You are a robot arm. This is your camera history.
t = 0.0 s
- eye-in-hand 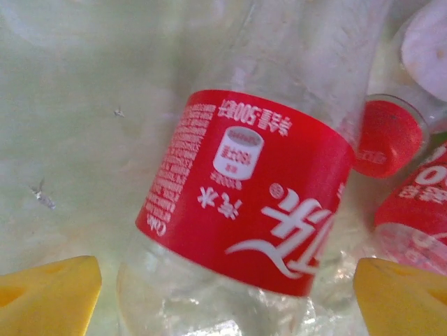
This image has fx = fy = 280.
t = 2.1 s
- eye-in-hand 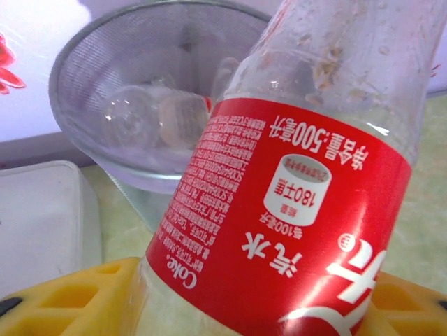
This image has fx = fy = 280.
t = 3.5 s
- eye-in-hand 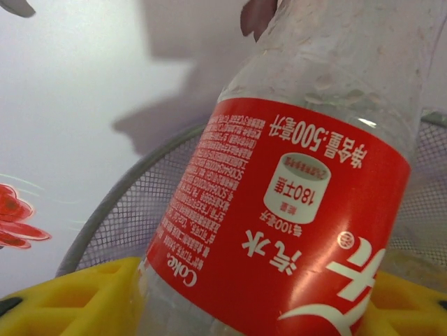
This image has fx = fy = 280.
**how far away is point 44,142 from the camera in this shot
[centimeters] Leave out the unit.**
19.6

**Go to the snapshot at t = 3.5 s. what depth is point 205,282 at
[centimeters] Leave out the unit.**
6.2

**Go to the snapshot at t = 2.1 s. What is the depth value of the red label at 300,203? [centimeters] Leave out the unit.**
5.8

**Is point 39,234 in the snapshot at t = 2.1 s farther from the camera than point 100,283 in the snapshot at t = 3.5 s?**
Yes

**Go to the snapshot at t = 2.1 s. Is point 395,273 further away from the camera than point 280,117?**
Yes

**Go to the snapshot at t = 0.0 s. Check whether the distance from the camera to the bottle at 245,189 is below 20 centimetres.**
Yes

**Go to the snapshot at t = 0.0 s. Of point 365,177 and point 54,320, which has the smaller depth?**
point 54,320

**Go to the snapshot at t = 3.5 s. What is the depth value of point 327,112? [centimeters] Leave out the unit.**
6.3

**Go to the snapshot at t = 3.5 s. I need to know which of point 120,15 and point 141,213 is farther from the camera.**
point 141,213

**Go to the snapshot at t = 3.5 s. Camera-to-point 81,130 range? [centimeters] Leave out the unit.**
19.6

